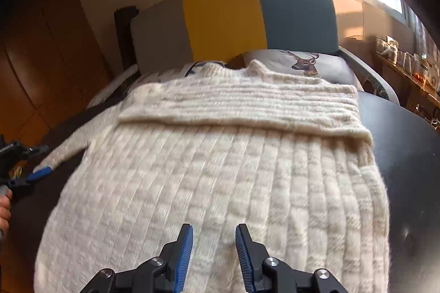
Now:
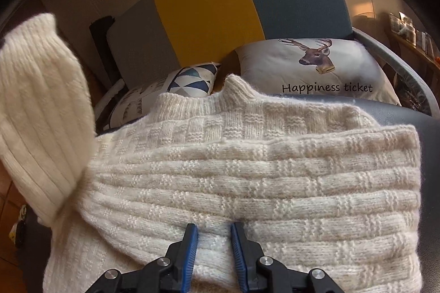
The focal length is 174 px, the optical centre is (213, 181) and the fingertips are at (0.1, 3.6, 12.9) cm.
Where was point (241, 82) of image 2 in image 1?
[260, 64]
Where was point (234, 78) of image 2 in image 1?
[256, 61]
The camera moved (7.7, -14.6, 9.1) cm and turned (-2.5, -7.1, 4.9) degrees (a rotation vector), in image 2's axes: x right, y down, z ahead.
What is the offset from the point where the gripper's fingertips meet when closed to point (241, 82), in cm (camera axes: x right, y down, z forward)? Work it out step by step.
Same point in image 1: (260, 64)
Lens distortion: too large to triangulate
Depth ≈ 17.1 cm
Right of the camera ≈ 3.1 cm
Down from the camera ≈ -11.1 cm
Offset = (right, down, depth) − fingertips = (3.1, -11.1, 17.1) − (0.1, 3.6, 12.9) = (3.0, -14.7, 4.2) cm
Between the fingers? no
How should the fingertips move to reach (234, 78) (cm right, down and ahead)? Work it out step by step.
Same point in image 1: (256, 61)
Lens distortion: too large to triangulate
Depth ≈ 17.4 cm
Right of the camera ≈ 2.4 cm
Down from the camera ≈ -11.8 cm
Offset = (right, down, depth) − fingertips = (2.4, -11.8, 17.4) − (0.1, 3.6, 12.9) = (2.3, -15.4, 4.5) cm
Between the fingers? no
